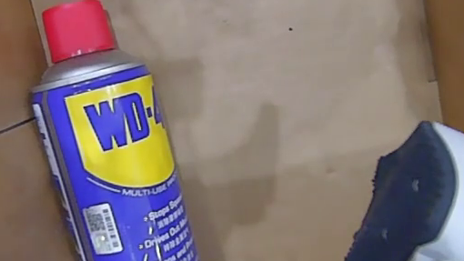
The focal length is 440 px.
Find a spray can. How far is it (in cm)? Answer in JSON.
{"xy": [95, 103], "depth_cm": 20.5}
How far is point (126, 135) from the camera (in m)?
0.209
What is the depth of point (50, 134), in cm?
21.3
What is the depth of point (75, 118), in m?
0.205
